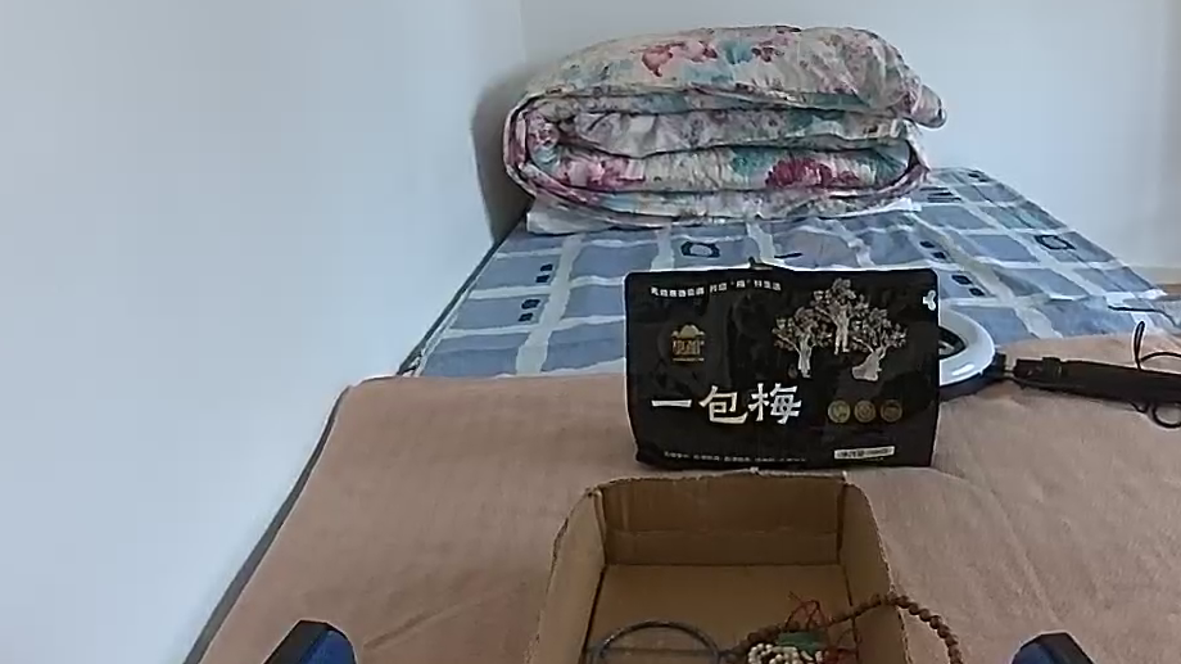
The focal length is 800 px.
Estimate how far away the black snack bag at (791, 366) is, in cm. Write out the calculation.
Real span ≈ 23.6 cm
Opposite edges: (627, 366), (939, 366)
Span in pixels = 939 − 627 = 312 px
Depth = focal length × real span / span in pixels = 800 × 23.6 / 312 = 60.5 cm
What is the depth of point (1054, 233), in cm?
123.9
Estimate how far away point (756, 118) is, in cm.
126.0
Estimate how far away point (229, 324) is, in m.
0.54
